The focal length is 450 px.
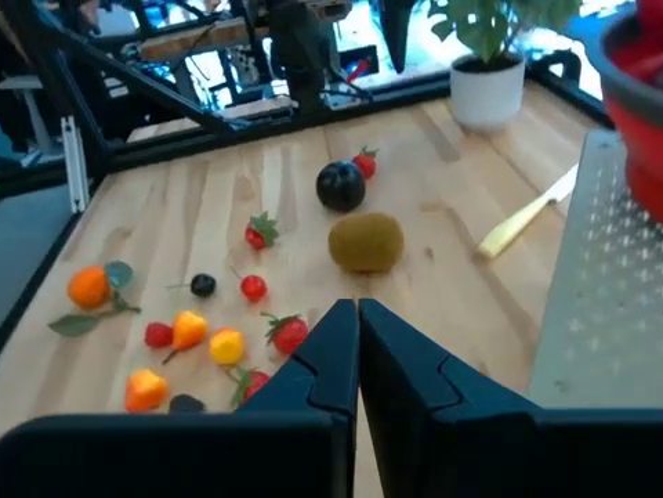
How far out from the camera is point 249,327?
415mm

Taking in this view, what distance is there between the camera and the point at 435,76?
76.4cm

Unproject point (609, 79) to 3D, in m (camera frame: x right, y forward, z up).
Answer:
(0.115, 0.186, 0.070)

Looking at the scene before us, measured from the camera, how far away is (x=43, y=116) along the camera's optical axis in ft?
6.282

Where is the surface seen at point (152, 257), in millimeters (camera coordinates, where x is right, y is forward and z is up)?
(-213, 531, -11)

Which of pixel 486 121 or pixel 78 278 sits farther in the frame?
pixel 486 121

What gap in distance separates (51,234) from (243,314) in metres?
0.373

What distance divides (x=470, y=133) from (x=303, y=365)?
61.7 centimetres

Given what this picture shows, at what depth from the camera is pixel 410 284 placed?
1.381 feet

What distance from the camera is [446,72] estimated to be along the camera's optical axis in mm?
771

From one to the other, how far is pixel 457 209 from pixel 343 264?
5.97 inches

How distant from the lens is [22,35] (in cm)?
60.9

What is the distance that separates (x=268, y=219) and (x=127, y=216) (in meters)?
0.221

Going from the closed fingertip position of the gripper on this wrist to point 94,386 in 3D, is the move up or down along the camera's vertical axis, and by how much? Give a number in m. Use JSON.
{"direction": "down", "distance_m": 0.103}

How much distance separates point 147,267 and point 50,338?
12.0 centimetres

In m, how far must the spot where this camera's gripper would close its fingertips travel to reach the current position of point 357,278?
0.330

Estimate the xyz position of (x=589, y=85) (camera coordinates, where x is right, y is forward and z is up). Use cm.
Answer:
(37.4, 65.4, 23.8)

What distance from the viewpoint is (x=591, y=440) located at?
0.119 feet

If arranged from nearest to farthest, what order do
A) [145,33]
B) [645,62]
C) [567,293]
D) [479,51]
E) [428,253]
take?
1. [567,293]
2. [645,62]
3. [428,253]
4. [479,51]
5. [145,33]

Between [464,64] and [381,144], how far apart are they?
152 mm

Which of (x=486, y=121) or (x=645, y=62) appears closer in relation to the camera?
(x=645, y=62)

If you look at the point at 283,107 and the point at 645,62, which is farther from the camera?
the point at 283,107

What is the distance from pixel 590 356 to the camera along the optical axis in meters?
0.180

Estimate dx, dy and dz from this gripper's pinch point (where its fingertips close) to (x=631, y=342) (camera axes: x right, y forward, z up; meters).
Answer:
(0.112, 0.072, -0.020)

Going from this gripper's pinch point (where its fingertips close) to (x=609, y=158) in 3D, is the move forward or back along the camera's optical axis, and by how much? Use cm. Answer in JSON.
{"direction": "forward", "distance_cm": 17.4}

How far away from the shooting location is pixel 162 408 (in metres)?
0.360

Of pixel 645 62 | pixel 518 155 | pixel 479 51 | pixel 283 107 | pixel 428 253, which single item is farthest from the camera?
pixel 283 107
